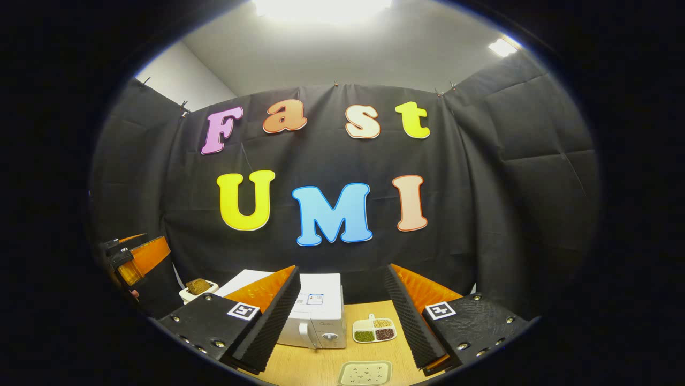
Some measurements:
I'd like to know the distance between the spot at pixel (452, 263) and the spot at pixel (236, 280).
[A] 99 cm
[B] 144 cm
[A] 99 cm
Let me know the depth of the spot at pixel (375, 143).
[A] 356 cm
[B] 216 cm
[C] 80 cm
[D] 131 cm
[C] 80 cm
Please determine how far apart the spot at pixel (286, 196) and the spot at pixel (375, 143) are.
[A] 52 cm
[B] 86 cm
[A] 52 cm
